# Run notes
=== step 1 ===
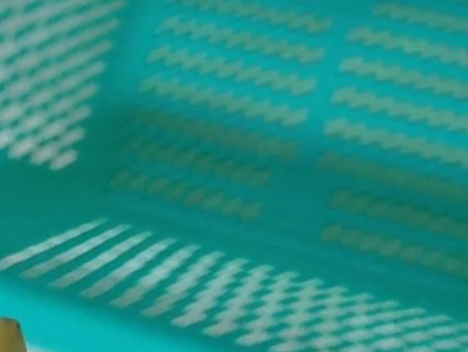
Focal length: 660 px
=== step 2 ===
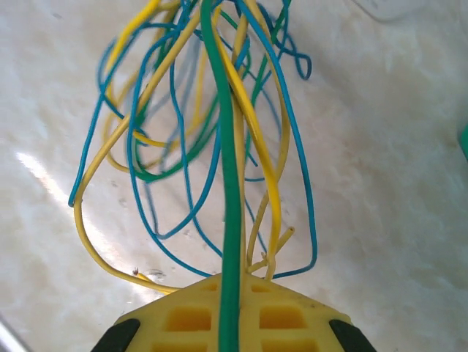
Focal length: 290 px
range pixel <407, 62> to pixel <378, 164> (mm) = 90
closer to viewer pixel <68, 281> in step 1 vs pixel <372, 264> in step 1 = pixel <68, 281> in step 1
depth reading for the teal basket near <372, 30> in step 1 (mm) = 293
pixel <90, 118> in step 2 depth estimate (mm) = 218
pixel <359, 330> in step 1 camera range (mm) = 222
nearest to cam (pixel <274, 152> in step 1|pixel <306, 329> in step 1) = pixel <306, 329> in step 1
